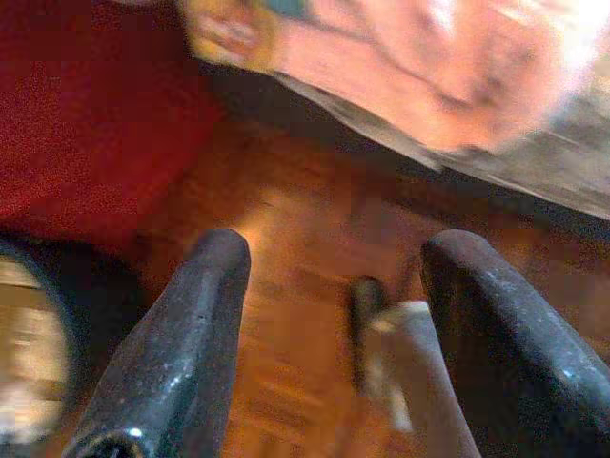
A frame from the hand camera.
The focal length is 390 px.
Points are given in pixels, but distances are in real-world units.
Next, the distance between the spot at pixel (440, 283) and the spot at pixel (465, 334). ~1.6 centimetres
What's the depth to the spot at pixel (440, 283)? ~9.1 centimetres
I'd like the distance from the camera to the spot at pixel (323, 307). ~65.0 centimetres
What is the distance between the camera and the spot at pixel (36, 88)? ~34.6 centimetres
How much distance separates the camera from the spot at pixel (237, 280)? ~8.3 centimetres
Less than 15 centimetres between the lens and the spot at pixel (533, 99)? no
